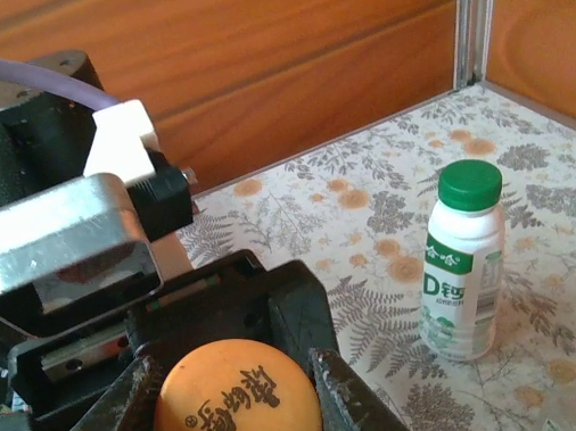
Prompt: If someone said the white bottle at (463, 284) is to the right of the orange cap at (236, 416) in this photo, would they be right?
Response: yes

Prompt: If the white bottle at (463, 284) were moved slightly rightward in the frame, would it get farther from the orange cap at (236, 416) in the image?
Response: yes

